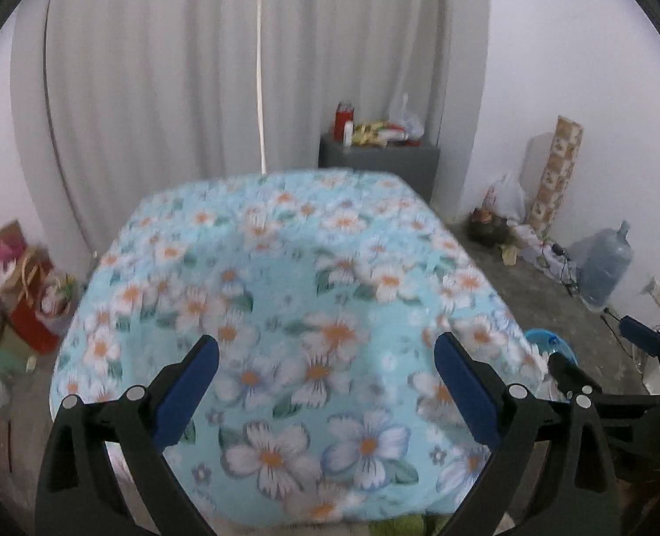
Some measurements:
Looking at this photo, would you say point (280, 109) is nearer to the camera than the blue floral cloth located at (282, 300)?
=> no
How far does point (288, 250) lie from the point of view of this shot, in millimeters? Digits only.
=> 373
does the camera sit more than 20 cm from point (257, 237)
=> yes
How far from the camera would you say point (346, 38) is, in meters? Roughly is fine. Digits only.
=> 0.95
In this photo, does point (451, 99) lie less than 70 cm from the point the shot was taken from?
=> no
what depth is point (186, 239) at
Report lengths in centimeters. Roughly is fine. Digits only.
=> 39
